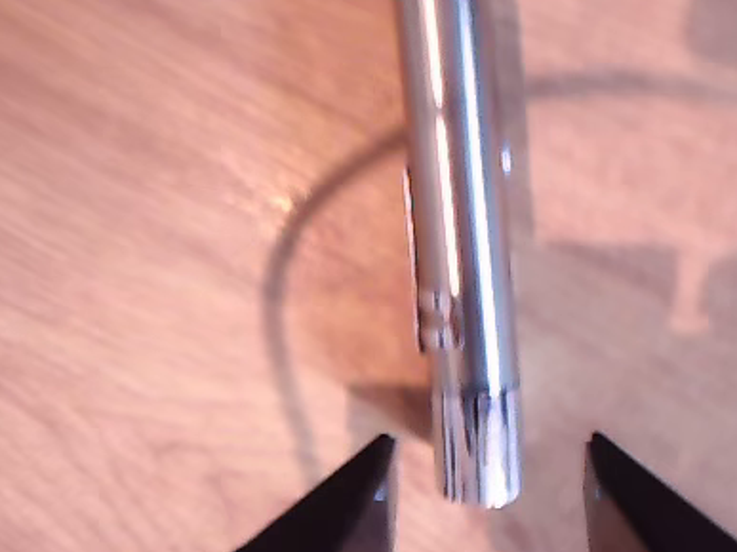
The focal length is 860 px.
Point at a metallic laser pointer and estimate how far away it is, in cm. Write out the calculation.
Pixel: (458, 166)
Edge pixels: (406, 176), (509, 169)
Span in the image = sqrt((509 - 406)^2 + (176 - 169)^2) = 103 px
Physical span ≈ 1.9 cm
Distance from the camera = focal length * physical span / span in the image = 860 * 1.9 / 103 = 15.9 cm
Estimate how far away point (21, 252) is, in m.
0.18
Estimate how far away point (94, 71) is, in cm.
16.8
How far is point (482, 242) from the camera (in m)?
0.15
